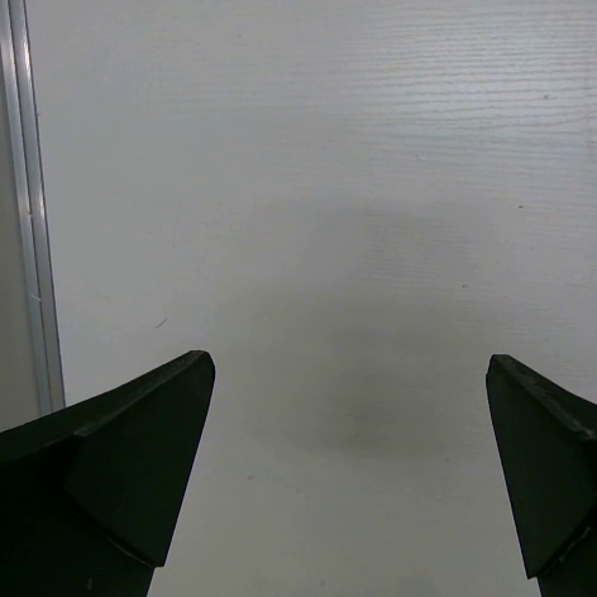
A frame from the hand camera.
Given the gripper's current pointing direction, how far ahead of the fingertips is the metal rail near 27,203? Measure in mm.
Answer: 209mm.
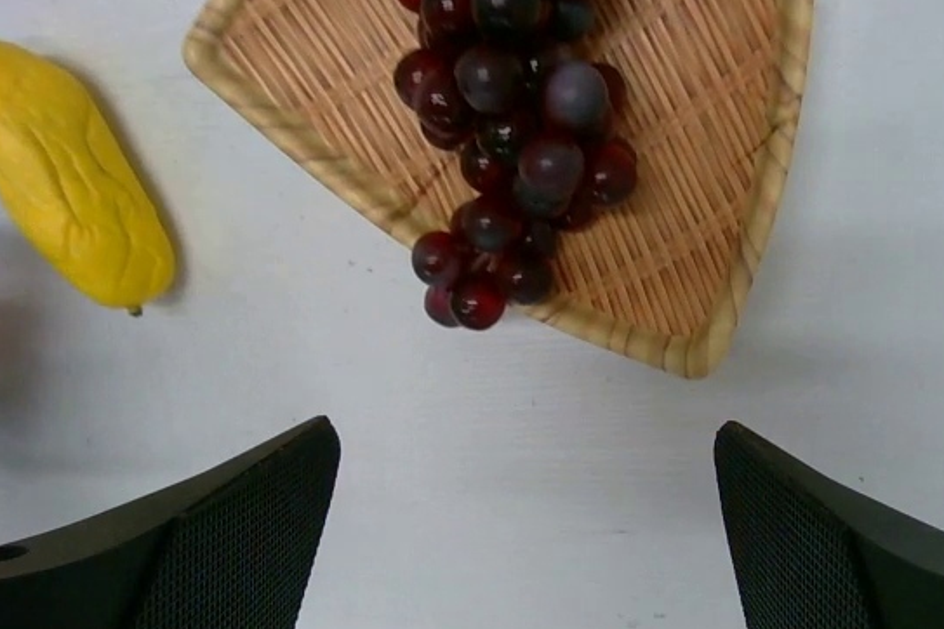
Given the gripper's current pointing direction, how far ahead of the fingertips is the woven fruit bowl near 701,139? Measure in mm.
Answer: 132mm.
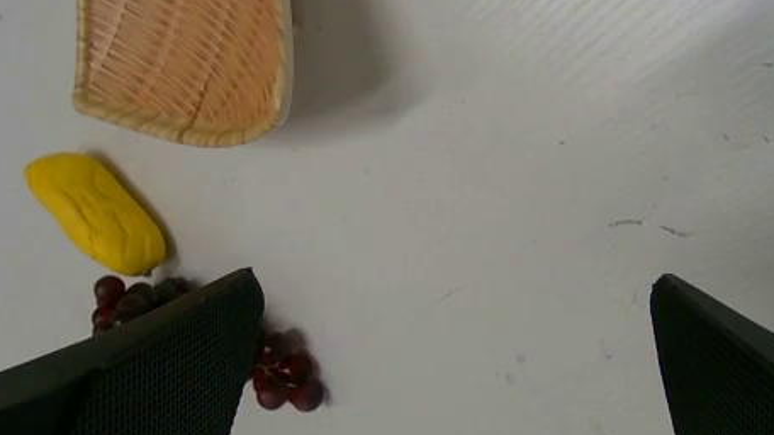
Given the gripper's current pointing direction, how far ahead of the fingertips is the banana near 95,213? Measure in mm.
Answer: 211mm.
